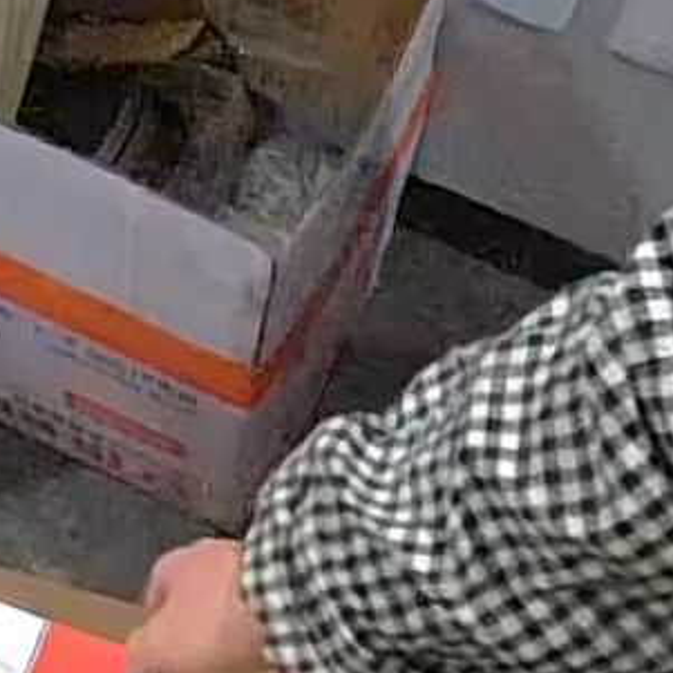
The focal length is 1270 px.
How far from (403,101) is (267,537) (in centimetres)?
48.3

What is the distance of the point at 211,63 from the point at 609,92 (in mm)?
271

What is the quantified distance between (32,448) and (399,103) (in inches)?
15.89

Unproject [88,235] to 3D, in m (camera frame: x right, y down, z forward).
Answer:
(-0.138, -0.056, 0.699)

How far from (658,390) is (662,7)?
0.475m

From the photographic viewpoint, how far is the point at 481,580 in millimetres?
383

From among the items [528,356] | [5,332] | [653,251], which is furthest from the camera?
[5,332]

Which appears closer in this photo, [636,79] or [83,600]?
[636,79]

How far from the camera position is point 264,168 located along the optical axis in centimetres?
90.7

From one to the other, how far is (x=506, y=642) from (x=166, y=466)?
559 mm

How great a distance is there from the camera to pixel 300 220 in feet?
3.017

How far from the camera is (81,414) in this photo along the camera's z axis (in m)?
0.896

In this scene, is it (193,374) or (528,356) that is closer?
(528,356)

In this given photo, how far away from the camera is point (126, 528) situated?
1002 millimetres

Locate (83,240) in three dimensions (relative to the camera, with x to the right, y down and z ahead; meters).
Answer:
(-0.141, -0.054, 0.705)

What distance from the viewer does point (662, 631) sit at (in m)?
0.376

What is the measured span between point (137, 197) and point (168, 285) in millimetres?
75

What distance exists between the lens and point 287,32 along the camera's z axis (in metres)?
0.854

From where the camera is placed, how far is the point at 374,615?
0.414 m

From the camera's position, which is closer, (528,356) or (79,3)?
(528,356)

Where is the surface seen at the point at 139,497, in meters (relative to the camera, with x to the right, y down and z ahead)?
(-0.157, 0.128, 1.003)

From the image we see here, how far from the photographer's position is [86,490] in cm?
100.6

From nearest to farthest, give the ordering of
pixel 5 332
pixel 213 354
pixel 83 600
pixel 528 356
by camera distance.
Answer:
pixel 528 356 → pixel 213 354 → pixel 5 332 → pixel 83 600
